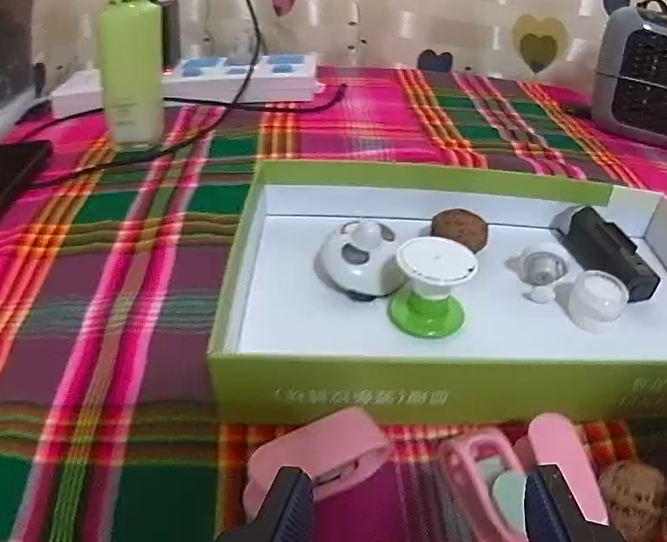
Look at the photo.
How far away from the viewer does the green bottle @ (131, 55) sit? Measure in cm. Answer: Roughly 33.8 cm.
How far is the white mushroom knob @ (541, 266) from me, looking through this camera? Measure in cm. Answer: That's 24.6 cm.
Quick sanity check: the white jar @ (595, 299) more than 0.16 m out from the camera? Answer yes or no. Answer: Yes.
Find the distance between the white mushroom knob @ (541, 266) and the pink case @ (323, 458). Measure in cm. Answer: Close to 15.1 cm.
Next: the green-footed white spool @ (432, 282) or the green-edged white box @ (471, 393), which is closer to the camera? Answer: Going with the green-edged white box.
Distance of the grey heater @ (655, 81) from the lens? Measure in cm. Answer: 41.3 cm, roughly.
